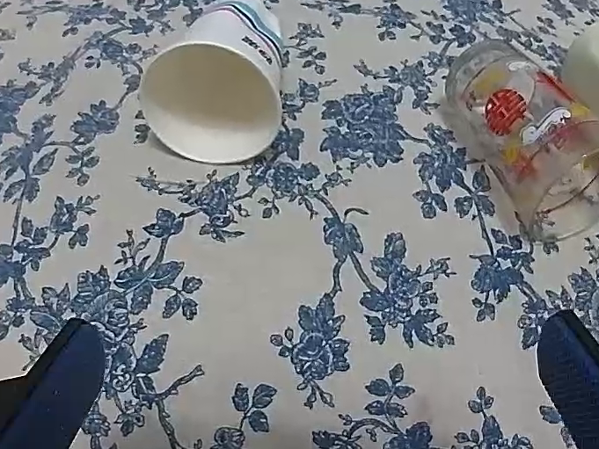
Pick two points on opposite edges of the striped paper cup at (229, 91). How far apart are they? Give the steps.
Actual span ≈ 6.9 cm
Endpoints: (179, 38), (274, 140)
Apparent span = √((274 - 179)² + (140 - 38)²) = 139 px
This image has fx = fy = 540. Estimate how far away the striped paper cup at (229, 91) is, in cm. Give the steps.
Depth = focal length × actual span / apparent span = 540 × 6.9 / 139 = 26.8 cm
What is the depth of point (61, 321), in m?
0.206
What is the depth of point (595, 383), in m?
0.085
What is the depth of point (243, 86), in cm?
25.4
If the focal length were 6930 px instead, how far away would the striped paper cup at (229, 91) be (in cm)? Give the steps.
Depth = focal length × actual span / apparent span = 6930 × 6.9 / 139 = 344.0 cm
